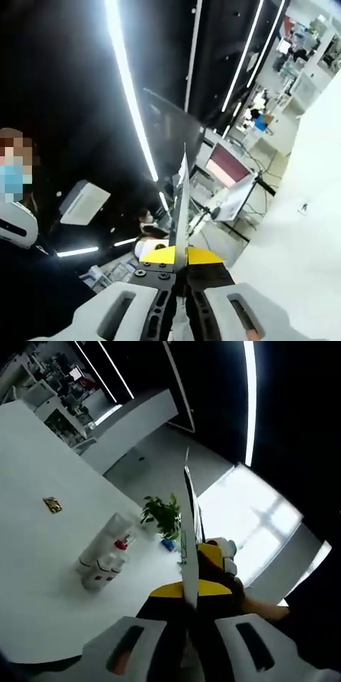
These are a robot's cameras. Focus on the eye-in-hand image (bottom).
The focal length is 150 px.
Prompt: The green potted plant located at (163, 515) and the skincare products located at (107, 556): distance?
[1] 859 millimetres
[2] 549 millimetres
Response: 1

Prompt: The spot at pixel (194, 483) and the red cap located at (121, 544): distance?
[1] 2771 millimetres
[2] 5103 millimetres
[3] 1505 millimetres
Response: 1

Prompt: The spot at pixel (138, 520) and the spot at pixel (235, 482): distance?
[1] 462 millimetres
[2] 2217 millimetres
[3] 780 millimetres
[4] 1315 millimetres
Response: 2

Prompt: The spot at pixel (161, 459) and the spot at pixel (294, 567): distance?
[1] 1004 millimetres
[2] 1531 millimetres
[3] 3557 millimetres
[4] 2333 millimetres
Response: 3

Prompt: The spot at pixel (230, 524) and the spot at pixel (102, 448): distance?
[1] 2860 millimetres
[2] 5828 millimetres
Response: 1

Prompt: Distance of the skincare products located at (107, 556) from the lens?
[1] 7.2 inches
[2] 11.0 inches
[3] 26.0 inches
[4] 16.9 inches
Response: 2

